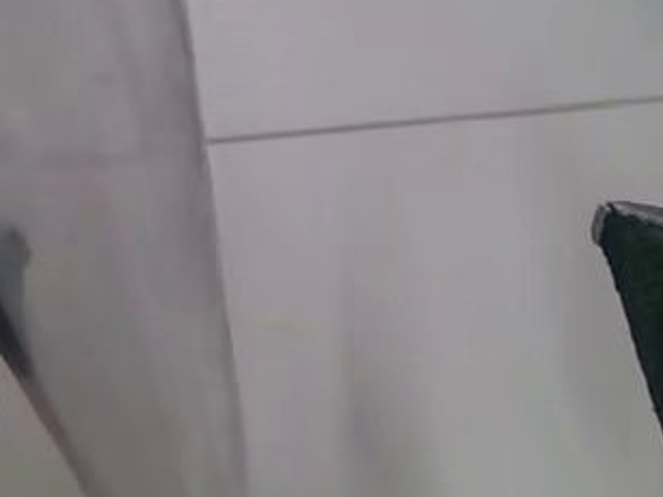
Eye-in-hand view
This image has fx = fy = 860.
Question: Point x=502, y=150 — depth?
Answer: Point x=502, y=150 sits about 0.249 metres away.

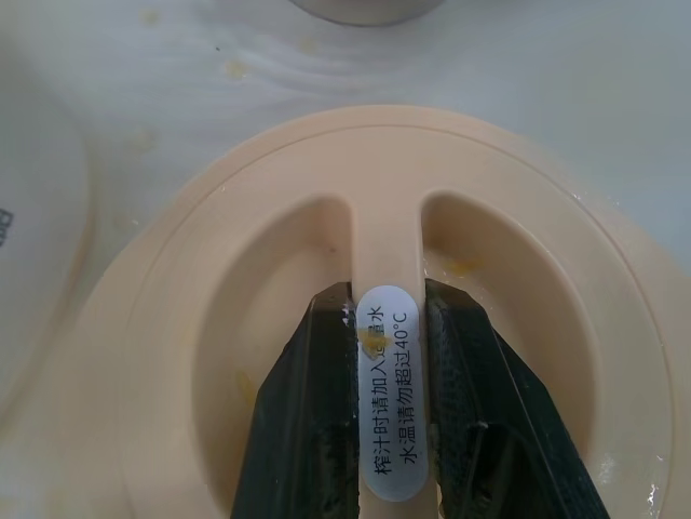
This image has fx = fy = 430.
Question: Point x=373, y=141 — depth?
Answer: Point x=373, y=141 sits about 0.110 metres away.

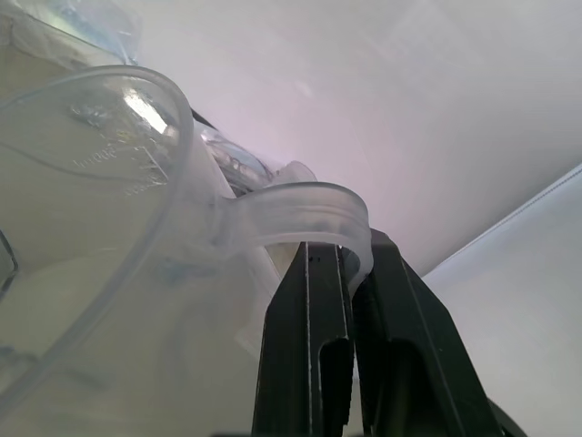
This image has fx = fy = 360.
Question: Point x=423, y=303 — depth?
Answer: Point x=423, y=303 sits about 0.068 metres away.

